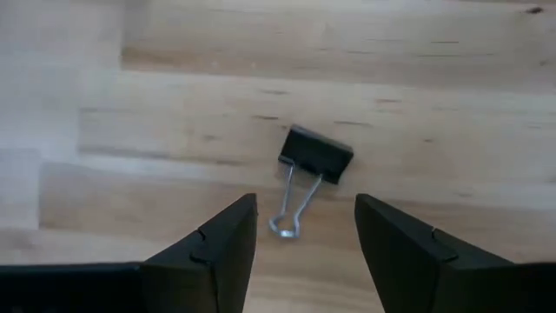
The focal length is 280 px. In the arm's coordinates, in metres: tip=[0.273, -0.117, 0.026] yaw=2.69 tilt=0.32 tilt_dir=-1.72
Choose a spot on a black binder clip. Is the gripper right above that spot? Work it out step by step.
Black binder clip: pixel (314, 155)
Spot straight below the gripper: (310, 188)
Gap right in the image ≈ 0.002 m
Gap up in the image ≈ 0.017 m
Image right, in the arm's axes = (cos(yaw), sin(yaw)) = (cos(2.69), sin(2.69)) = (-0.900, 0.436)
Image up, in the arm's axes = (-sin(yaw), cos(yaw)) = (-0.436, -0.900)
Move = gap right × image right + gap up × image up = 0.002 × (-0.900, 0.436) + 0.017 × (-0.436, -0.900) = (-0.009, -0.014) m
Goal = tip + move = (0.273, -0.117) + (-0.009, -0.014) = (0.264, -0.131) m
Length of the move = √((-0.009)² + (-0.014)²) = 0.017 m
Lined up (within 0.02 m)? 0.017 < 0.02, so yes
